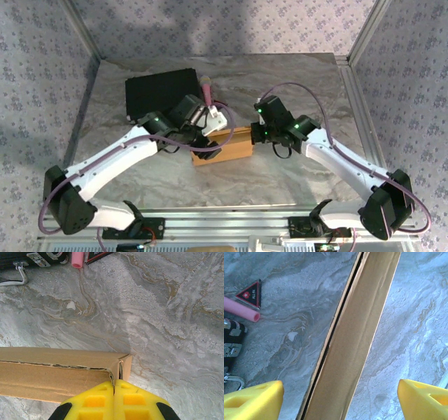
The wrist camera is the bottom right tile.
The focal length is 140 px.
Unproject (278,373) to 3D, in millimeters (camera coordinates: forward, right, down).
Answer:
(277, -121, 75)

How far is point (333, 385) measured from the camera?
0.123 metres

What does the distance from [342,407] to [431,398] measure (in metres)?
0.079

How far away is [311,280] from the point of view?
0.965 feet

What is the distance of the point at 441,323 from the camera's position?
264 millimetres

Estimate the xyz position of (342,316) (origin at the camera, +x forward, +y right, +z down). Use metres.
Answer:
(0.127, 0.005, -0.018)

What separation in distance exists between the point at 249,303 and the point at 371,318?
0.912 feet

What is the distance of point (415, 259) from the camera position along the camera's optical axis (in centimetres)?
28.2

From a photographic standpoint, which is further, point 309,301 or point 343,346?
point 309,301

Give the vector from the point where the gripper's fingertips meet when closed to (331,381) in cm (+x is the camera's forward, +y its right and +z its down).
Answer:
(3.0, -0.7, 0.6)

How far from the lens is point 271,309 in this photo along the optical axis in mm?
293

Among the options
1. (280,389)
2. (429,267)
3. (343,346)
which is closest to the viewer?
(280,389)

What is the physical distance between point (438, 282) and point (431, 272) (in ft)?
0.083

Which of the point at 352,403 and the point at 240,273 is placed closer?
the point at 352,403

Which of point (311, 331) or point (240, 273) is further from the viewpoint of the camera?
point (240, 273)

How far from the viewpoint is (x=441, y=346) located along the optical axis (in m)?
0.260

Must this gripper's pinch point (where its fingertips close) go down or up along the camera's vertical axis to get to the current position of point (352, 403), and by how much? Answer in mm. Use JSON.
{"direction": "down", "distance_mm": 93}

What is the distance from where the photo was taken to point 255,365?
0.927 feet

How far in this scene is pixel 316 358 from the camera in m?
0.275

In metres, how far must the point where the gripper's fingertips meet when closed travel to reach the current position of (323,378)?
0.032

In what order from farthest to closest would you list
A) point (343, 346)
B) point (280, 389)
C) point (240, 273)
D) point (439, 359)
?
point (240, 273), point (439, 359), point (343, 346), point (280, 389)

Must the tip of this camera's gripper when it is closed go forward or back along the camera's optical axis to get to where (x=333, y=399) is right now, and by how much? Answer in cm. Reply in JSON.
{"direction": "forward", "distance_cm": 3.0}

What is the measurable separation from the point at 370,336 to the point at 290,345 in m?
0.201

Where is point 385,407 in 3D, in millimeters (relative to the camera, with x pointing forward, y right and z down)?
(255, 90, 134)

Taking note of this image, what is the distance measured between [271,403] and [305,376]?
0.201m

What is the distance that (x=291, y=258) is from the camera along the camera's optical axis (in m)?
0.303

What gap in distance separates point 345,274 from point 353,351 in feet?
0.715
